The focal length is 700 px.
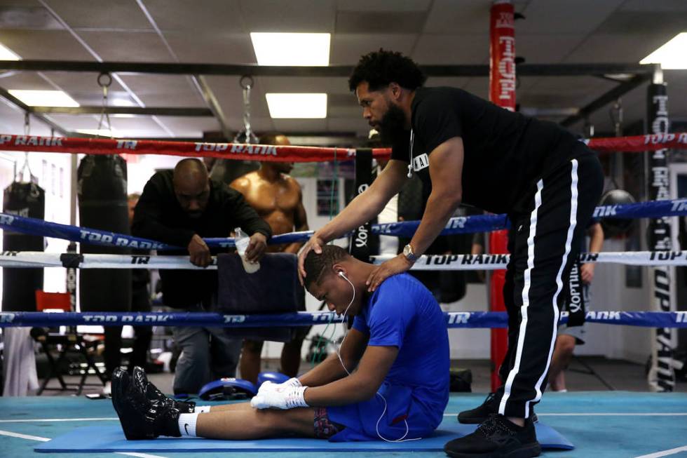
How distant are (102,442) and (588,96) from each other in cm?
771

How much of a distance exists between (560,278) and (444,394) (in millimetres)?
513

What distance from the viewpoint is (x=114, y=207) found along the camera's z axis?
14.9ft

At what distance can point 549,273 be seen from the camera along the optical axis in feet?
6.95

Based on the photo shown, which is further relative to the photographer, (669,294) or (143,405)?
(669,294)

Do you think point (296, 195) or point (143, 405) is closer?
point (143, 405)

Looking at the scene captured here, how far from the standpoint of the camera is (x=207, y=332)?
3680 millimetres

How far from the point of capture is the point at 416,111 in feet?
7.18

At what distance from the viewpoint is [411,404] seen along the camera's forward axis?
7.22ft

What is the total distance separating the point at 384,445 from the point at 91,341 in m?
5.78

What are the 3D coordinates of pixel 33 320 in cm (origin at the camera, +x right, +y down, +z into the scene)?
(-139, 41, 312)

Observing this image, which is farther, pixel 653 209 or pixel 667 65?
pixel 667 65

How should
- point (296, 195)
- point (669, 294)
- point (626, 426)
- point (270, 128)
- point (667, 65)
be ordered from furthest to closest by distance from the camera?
point (270, 128)
point (667, 65)
point (296, 195)
point (669, 294)
point (626, 426)

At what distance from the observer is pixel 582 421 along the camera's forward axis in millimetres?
2674

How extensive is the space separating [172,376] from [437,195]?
604cm

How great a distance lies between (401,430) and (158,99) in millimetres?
7371

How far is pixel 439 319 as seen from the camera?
7.25ft

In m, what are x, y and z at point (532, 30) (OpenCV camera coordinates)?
(1.73, -1.81, 6.36)

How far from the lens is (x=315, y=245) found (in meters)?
2.25

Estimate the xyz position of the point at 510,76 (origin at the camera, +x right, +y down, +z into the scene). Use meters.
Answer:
(1.25, -1.14, 5.18)

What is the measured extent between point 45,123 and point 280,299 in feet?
20.1

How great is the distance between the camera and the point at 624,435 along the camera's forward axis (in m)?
2.37

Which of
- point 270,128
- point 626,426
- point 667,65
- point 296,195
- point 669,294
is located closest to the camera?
point 626,426
